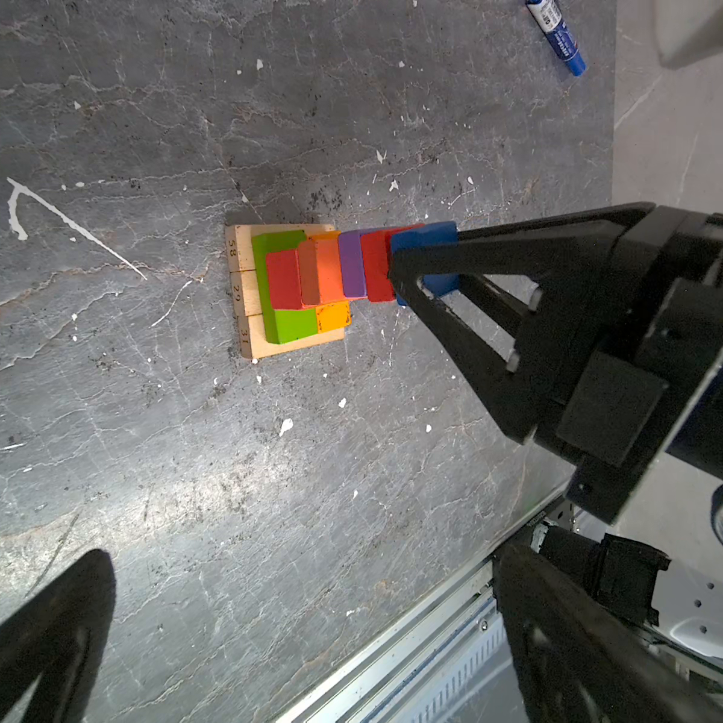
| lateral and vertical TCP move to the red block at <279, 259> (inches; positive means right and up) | (-0.5, 1.1) |
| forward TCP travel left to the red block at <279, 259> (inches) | 5.9 |
